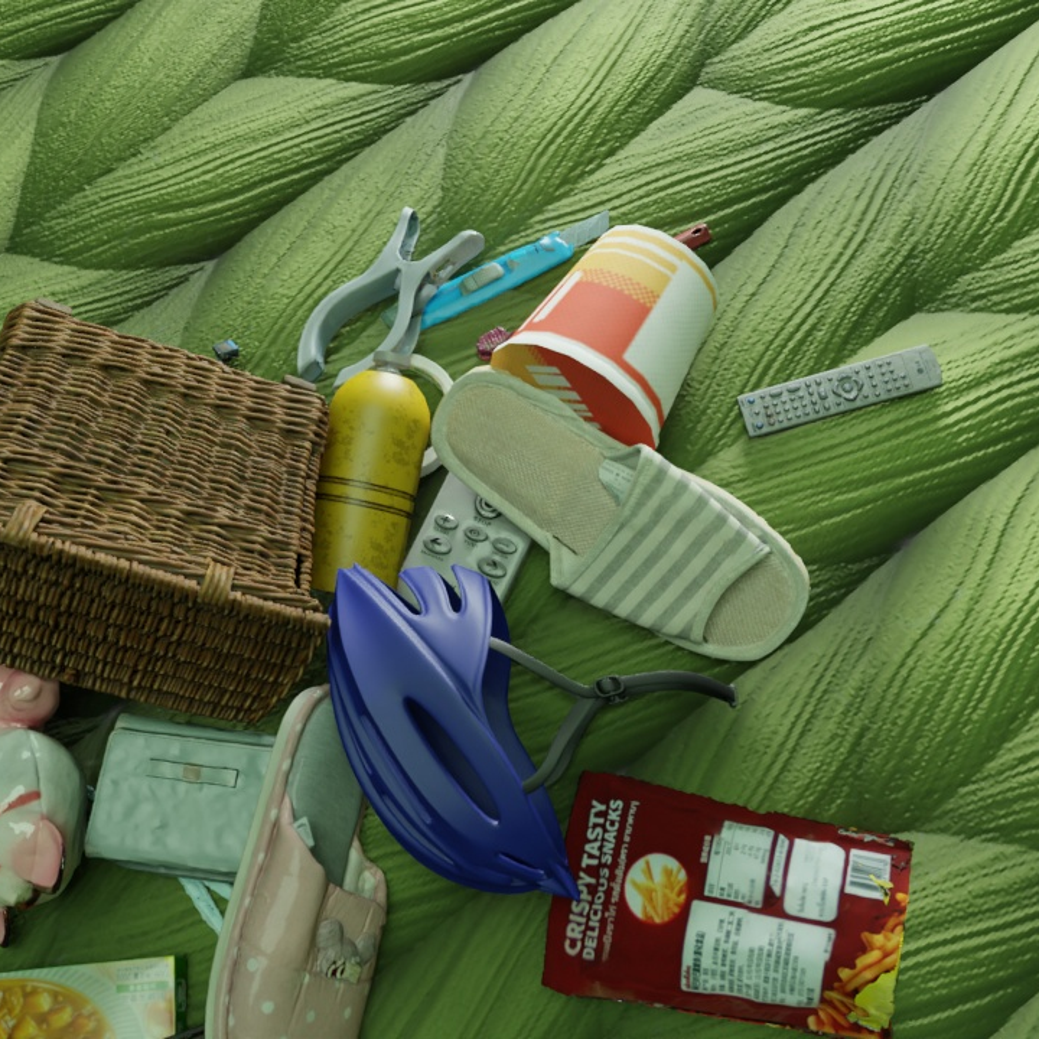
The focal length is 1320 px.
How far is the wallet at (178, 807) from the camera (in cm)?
85.2
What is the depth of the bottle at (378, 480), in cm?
88.6
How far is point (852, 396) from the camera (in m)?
0.901
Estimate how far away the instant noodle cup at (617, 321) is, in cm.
88.9
